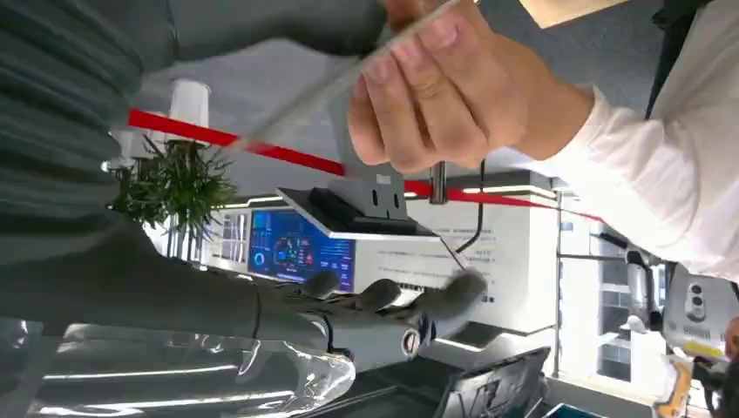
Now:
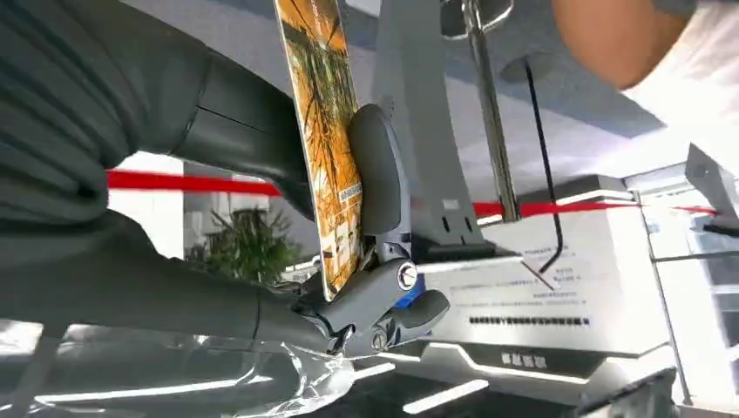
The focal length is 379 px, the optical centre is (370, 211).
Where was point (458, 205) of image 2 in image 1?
[390, 182]
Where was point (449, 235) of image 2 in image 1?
[375, 208]
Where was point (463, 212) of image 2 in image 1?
[393, 189]
